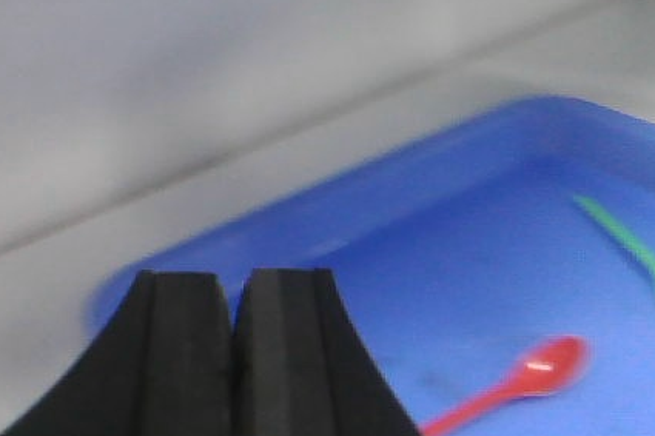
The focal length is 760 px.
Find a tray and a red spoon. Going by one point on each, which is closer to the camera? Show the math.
Tray: pixel (460, 247), depth ≈ 40.4 cm
Red spoon: pixel (555, 362), depth ≈ 31.0 cm
Compare the depths: 31.0 < 40.4
Closer to the camera: red spoon
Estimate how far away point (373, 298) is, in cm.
38.2
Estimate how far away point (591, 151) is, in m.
0.443
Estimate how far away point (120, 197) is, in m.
0.535
